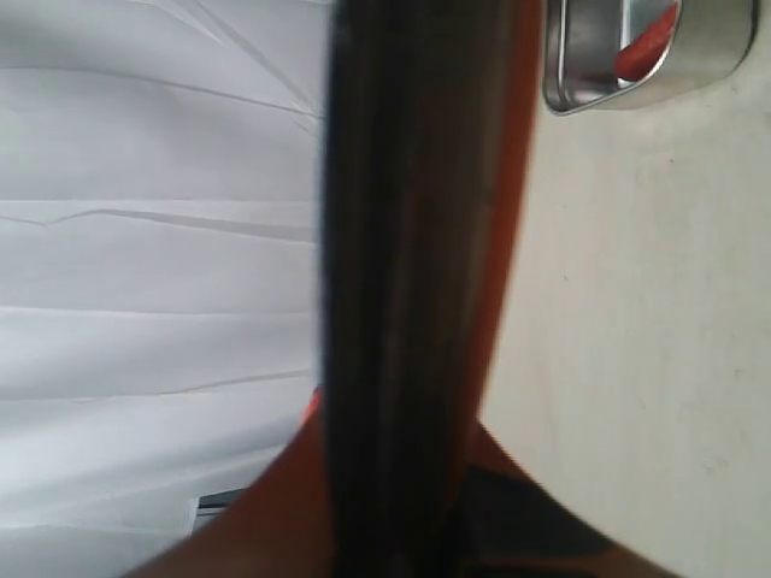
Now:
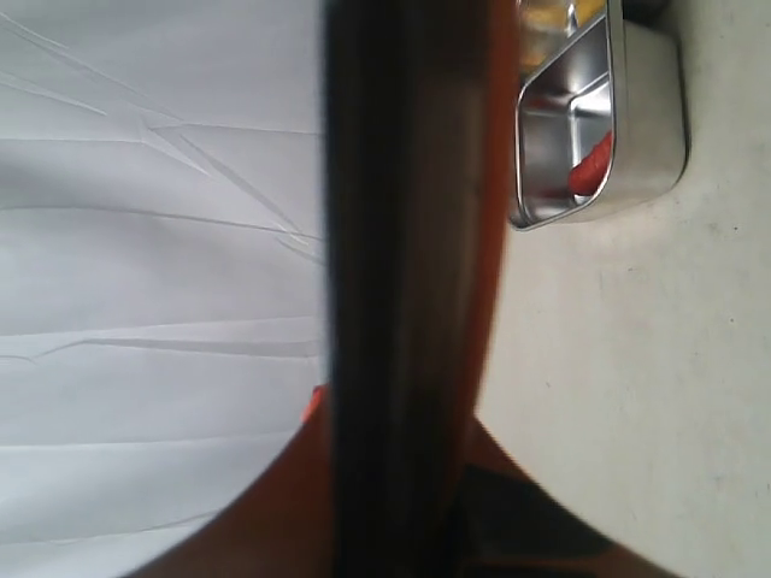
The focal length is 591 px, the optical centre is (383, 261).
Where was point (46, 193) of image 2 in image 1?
[52, 52]
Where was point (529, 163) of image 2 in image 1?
[574, 42]
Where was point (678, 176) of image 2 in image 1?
[740, 59]
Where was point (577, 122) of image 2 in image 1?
[630, 1]
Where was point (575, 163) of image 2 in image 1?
[623, 45]
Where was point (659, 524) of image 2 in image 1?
[666, 413]
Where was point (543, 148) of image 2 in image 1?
[591, 27]
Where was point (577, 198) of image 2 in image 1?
[622, 82]
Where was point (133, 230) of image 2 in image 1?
[143, 99]
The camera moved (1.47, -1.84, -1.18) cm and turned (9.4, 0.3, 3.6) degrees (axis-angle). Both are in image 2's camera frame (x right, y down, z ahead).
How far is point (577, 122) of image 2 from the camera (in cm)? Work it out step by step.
Same point in image 1: (630, 1)
Lens distortion: small
With the camera's turn undone = (630, 1) rotated by (-9.4, -0.3, -3.6) degrees = (600, 97)
Shift in y = 97 - 122 = -25 px
Pixels from centre = 97 - 261 = -164 px
Depth = (focal length * move down - pixels from centre * move ahead) / shift = (591 * (-1.84) - (-164) * (-1.18)) / (-25) = (-1087.44 - 193.52) / (-25) = -1280.96 / (-25) = 51.2 cm
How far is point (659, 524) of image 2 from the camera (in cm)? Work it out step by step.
Same point in image 1: (666, 413)
Lens distortion: small
With the camera's turn undone = (666, 413) rotated by (-9.4, -0.3, -3.6) degrees = (690, 502)
Shift in x = 690 - 659 = 31 px
Pixels from centre = 690 - 383 = 307 px
Depth = (focal length * move right - pixels from centre * move ahead) / shift = (591 * 1.47 - 307 * (-1.18)) / 31 = (868.77 - (-362.26)) / 31 = 1231.03 / 31 = 39.7 cm
